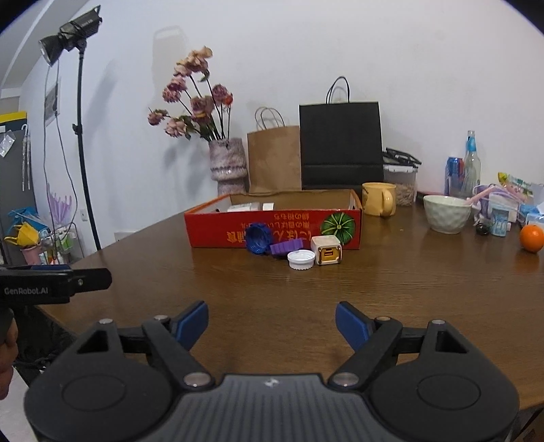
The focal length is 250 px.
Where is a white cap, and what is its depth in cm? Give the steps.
Location: (301, 260)
Opposite edges: (288, 259), (314, 259)
Span in the image = 314 - 288 = 26 px
Physical span ≈ 3.8 cm
Distance from the camera = focal length · physical span / span in the image = 250 · 3.8 / 26 = 36.5 cm
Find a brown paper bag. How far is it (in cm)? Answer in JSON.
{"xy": [274, 148], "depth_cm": 82.0}
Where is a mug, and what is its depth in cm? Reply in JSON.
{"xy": [380, 203], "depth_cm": 59.4}
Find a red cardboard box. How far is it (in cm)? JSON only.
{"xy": [301, 214], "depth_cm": 41.3}
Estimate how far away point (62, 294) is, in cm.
12.9
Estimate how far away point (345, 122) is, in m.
0.671
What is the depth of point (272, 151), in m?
0.826
